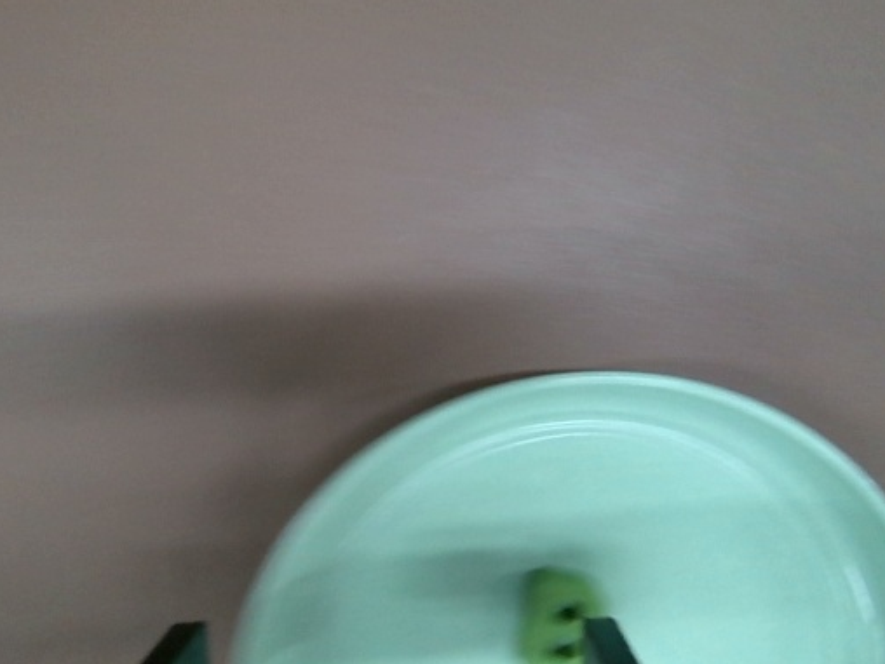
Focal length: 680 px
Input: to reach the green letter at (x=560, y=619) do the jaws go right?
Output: Yes.
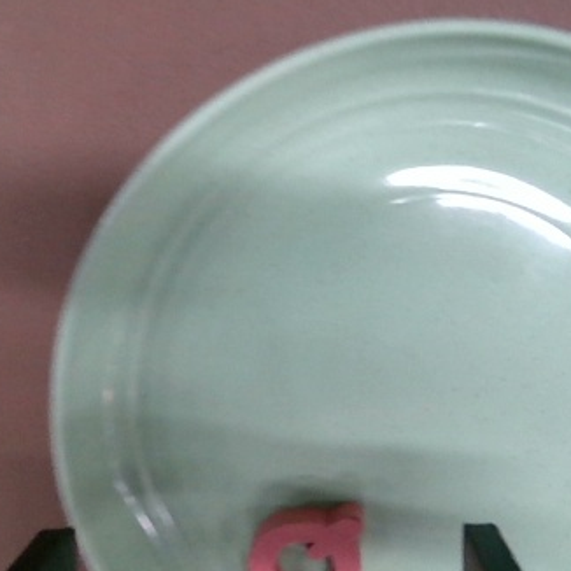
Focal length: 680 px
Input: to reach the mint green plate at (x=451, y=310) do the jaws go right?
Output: Yes.
